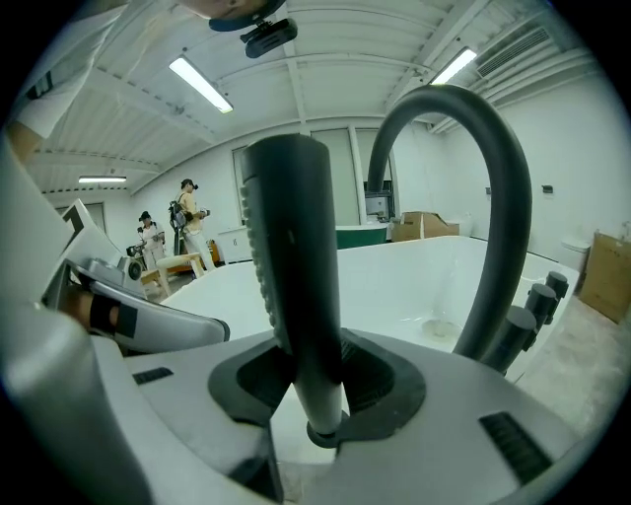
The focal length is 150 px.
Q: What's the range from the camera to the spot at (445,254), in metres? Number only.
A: 0.721
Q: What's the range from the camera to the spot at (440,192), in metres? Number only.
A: 2.708
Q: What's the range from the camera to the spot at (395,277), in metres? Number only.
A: 0.751
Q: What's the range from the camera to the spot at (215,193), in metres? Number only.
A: 2.869
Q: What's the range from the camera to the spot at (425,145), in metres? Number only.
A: 2.491
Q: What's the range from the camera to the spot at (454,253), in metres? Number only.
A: 0.706
